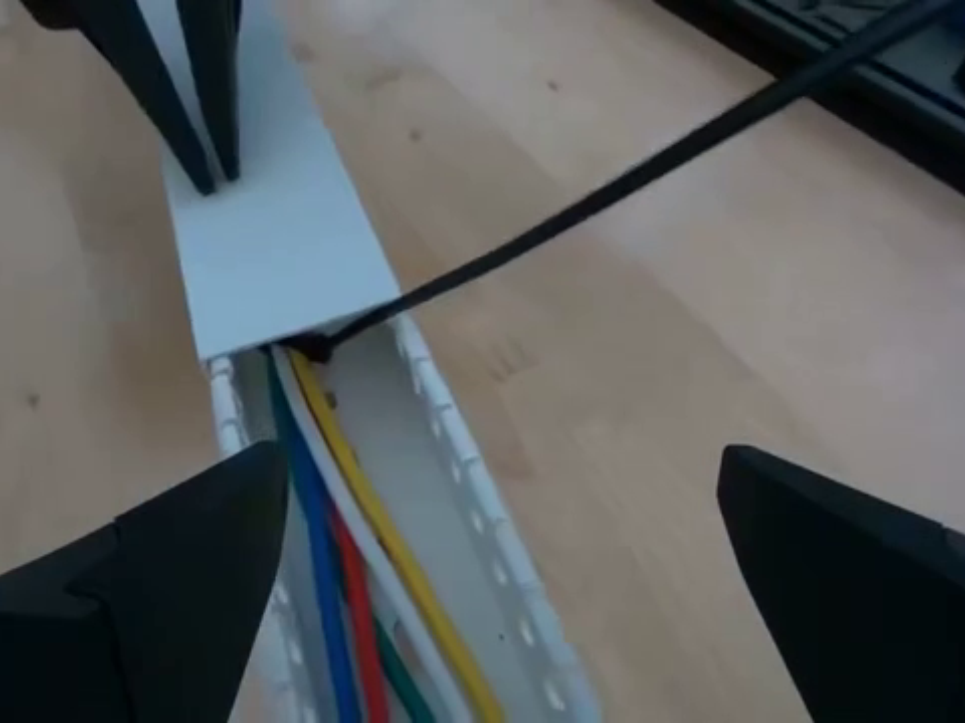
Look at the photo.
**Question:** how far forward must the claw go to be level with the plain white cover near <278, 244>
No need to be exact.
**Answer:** 9cm

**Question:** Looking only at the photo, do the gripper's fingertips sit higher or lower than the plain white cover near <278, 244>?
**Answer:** Lower

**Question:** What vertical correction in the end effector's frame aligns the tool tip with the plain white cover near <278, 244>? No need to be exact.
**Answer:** Up by 2cm

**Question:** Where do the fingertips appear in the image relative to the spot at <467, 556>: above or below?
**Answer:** Above

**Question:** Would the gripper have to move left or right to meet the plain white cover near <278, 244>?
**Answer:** Left

